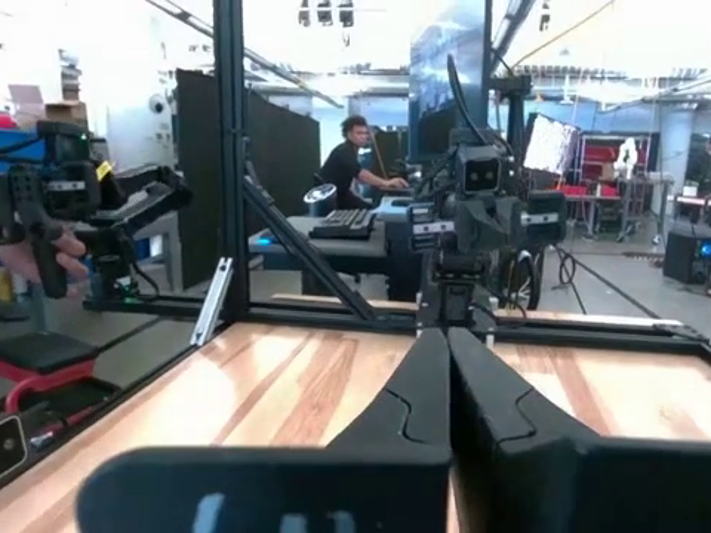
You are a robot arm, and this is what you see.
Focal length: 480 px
**What's the distance from my viewpoint to the surface at (246, 148)?
a) 36cm
b) 76cm**
b

**How much distance lies between the surface at (246, 148) and the surface at (184, 285), point to point?
a) 2153cm
b) 281cm
c) 1092cm
d) 554cm**
b

**Is the surface at (145, 74) nearer to the point the photo was taken from than the surface at (184, 285)?
a) No
b) Yes**
a

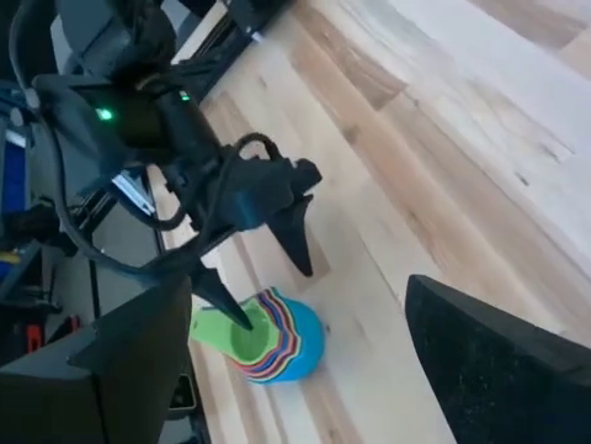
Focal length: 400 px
**What's the distance from my viewpoint to the surface at (208, 417)?
a) 46cm
b) 30cm
c) 20cm**
a

**How much distance lies between the surface at (208, 417) and the surface at (59, 265), point to point?
a) 161cm
b) 934cm
c) 290cm
d) 520cm**
c

**Is the surface at (94, 212) nearer to the point the photo was taken from than the surface at (353, 370)?
a) No
b) Yes**
a

